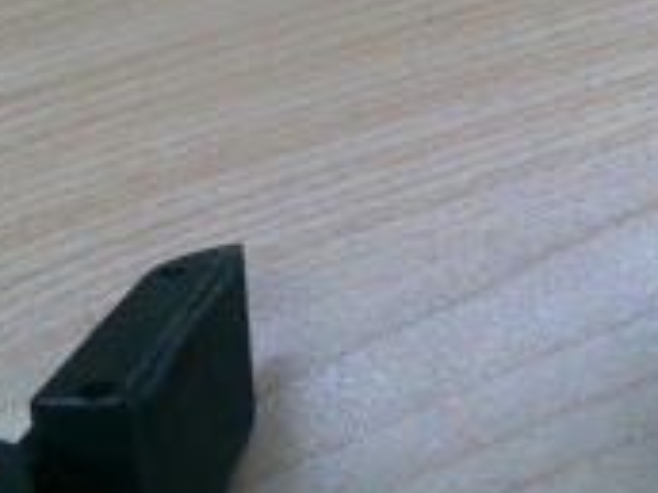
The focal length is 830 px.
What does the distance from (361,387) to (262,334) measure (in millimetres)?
16

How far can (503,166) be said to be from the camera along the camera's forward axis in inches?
4.89

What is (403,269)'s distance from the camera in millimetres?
117

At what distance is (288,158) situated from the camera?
129 millimetres

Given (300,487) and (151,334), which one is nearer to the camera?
(151,334)

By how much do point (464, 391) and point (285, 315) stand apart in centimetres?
2.7

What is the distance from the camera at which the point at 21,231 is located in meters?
0.126

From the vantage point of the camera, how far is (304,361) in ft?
0.365

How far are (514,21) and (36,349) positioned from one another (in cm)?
9.1

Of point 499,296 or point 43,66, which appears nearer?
point 499,296

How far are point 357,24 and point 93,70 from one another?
4.4 cm

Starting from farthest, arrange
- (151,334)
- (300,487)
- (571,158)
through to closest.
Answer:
(571,158), (300,487), (151,334)

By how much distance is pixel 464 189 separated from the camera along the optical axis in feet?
0.402

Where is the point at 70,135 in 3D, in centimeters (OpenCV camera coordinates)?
(-4.0, -1.7, 13.5)

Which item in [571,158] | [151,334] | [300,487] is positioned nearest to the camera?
[151,334]

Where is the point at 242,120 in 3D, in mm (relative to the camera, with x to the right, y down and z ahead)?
(-13, -20, 133)

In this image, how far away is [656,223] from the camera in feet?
0.382

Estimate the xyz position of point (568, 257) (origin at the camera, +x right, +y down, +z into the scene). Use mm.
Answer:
(34, 2, 115)

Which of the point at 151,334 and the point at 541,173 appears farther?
the point at 541,173

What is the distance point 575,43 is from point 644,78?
0.013 m

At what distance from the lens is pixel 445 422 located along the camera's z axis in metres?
0.105

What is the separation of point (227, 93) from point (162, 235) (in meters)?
0.027

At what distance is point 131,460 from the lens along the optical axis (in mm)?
63
